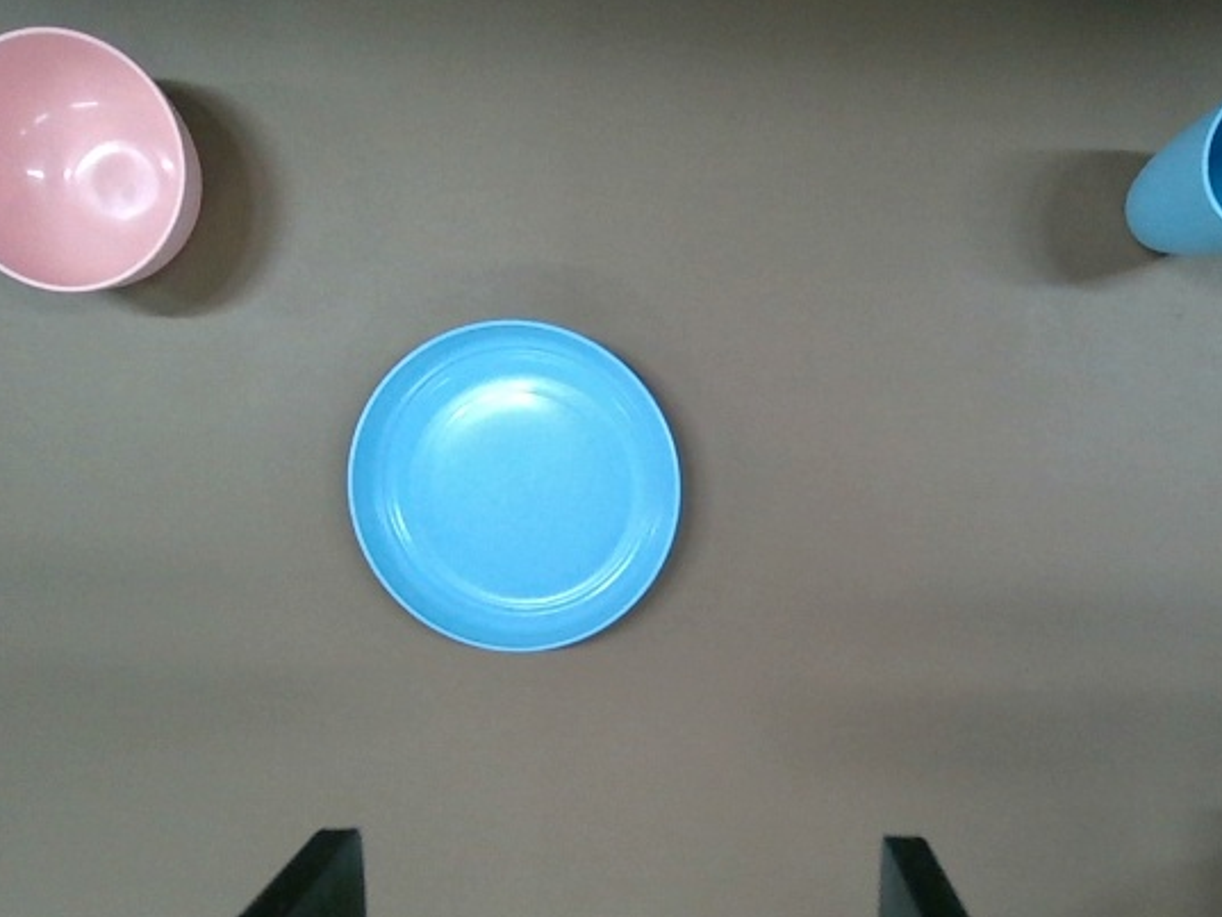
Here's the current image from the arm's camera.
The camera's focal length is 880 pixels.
Q: Could you tell me whether the blue plate at (x=513, y=458) would fit into a gap 10 in wide? Reply YES or NO.
A: YES
Q: I'd like the distance from the camera to the small pink bowl at (x=78, y=178). No need to be exact.
A: around 20 in
Q: Could you work out the distance between the small pink bowl at (x=78, y=178) and the blue plate at (x=513, y=458)? No need to be exact.
A: around 12 in
Q: What's the distance from my viewpoint to the blue plate at (x=513, y=458)? No need to be exact.
A: around 21 in
